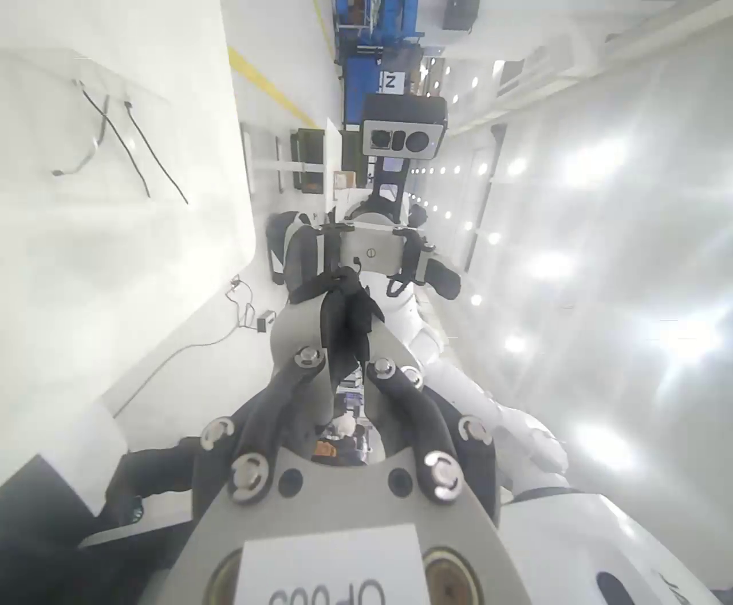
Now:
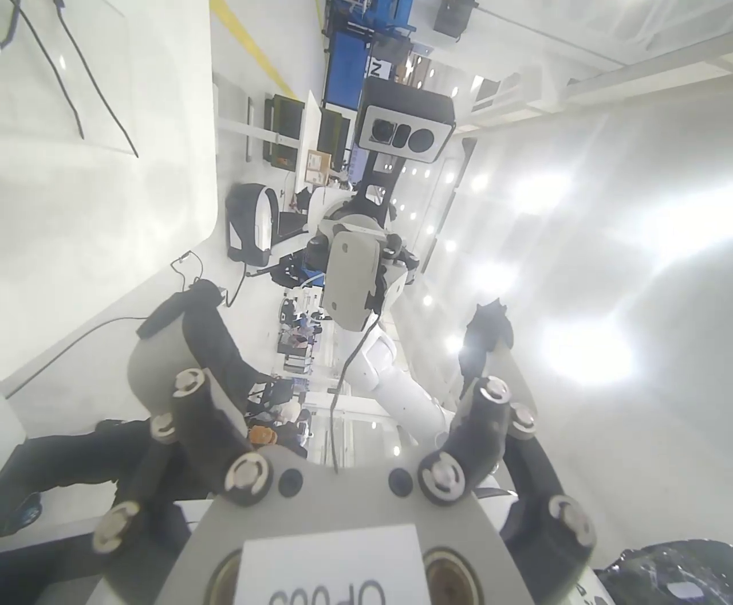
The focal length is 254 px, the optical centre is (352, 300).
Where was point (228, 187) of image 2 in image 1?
[266, 219]
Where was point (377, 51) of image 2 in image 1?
[389, 64]
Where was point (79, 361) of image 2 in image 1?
[163, 386]
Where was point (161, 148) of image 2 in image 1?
[205, 194]
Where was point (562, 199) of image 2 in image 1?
[620, 165]
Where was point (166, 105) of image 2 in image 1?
[206, 159]
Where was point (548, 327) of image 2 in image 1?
[628, 313]
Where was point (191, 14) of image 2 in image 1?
[218, 83]
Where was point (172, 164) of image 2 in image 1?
[215, 205]
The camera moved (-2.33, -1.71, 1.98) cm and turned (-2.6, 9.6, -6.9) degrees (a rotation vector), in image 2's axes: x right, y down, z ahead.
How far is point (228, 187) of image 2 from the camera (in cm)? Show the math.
Same point in image 1: (266, 219)
Lens distortion: small
Without the rotation = (266, 219) rotated by (2.6, -9.6, 6.9) degrees = (226, 186)
Parallax in x = 226 - 228 = -2 px, too small to triangulate
Estimated depth ~ 208.6 cm
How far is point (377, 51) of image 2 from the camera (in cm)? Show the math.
Same point in image 1: (389, 64)
Lens distortion: small
Without the rotation = (389, 64) rotated by (2.6, -9.6, 6.9) degrees = (376, 51)
Parallax in x = 376 - 377 = -1 px, too small to triangulate
Estimated depth ~ 460.8 cm
